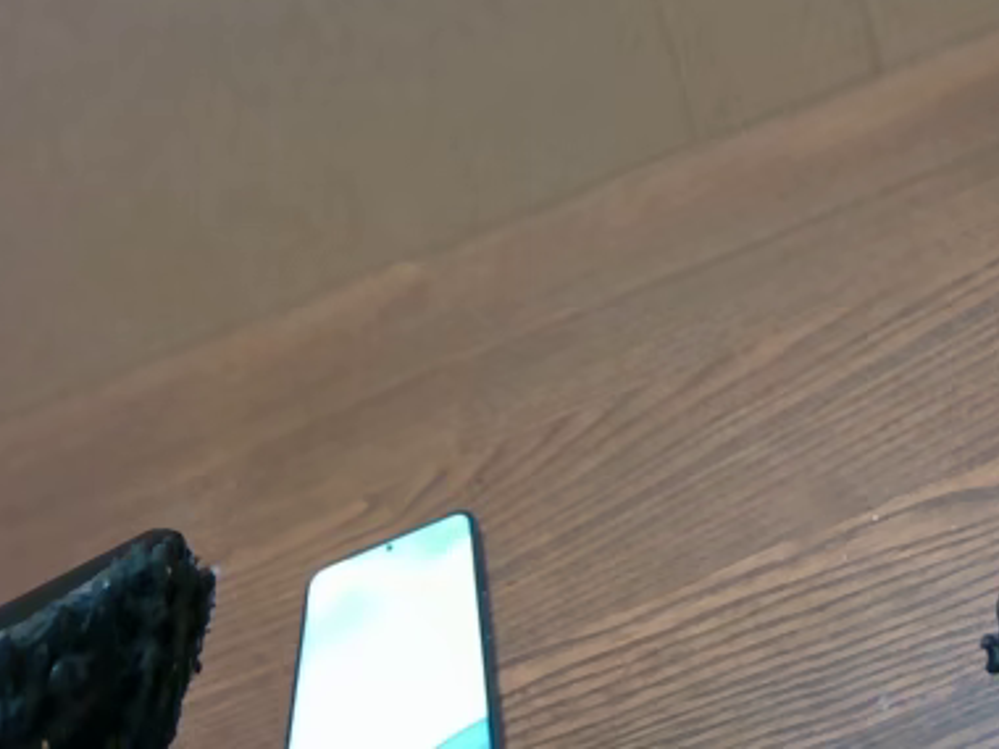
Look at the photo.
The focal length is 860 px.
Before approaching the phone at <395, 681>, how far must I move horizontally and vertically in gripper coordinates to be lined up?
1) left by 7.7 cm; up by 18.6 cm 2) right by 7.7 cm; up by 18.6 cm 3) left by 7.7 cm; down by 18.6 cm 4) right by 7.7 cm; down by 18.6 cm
3
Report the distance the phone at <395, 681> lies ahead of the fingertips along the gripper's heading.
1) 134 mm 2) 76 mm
1
